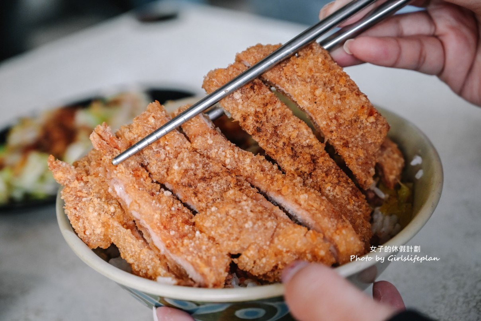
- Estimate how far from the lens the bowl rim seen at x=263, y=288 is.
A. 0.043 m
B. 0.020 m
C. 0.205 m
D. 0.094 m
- C.
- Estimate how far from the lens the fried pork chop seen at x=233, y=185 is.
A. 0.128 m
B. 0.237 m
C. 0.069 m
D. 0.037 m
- B.
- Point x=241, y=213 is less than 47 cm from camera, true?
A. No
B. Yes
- B.
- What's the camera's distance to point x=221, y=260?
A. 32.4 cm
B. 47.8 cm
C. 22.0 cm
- C.
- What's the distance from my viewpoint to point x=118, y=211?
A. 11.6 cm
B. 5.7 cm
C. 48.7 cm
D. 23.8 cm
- D.
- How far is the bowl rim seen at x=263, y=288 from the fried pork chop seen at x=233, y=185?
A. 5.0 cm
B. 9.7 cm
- A.
